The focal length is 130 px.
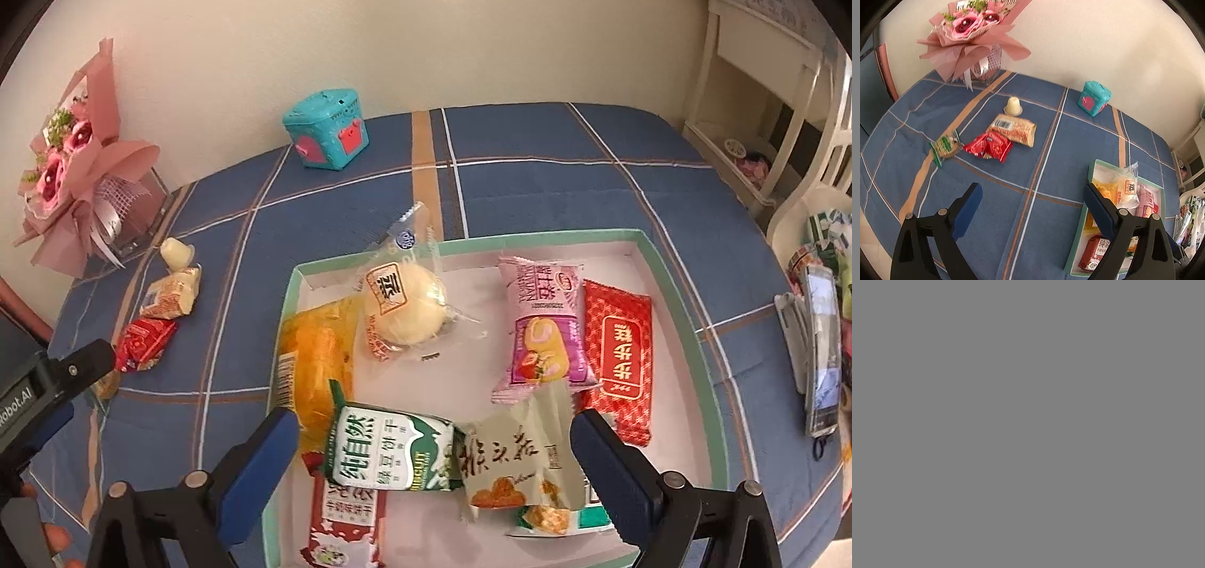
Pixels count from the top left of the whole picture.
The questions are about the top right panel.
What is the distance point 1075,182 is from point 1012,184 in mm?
126

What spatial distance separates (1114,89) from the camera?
38.3 cm

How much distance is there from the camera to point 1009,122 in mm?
268

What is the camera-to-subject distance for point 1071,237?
19.0cm

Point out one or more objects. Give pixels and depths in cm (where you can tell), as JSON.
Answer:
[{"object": "clear vase", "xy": [996, 67]}, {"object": "green-wrapped biscuit", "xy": [945, 146], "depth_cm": 22.6}, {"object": "red packet", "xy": [989, 146], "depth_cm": 21.9}, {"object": "tray", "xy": [1090, 169], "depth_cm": 25.5}, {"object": "jelly cup", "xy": [1013, 105], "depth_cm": 30.6}, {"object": "teal box", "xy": [1094, 99], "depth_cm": 33.2}]

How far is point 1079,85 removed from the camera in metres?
0.43

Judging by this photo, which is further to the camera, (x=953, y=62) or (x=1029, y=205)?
(x=953, y=62)

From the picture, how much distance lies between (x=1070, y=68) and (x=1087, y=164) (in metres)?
0.33

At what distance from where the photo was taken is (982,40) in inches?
7.73

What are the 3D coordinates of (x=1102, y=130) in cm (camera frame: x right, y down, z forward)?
(20.4, -5.2, 34.5)

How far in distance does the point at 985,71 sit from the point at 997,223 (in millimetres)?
338

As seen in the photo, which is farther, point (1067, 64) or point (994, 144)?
point (1067, 64)

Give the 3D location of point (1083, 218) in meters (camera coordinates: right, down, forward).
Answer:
(0.091, 0.123, 0.197)

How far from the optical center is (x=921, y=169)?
0.21 meters

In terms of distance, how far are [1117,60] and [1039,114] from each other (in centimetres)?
33.6

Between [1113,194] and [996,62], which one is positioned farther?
[996,62]

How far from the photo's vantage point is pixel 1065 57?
1.184 ft

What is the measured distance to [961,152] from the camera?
0.812 ft
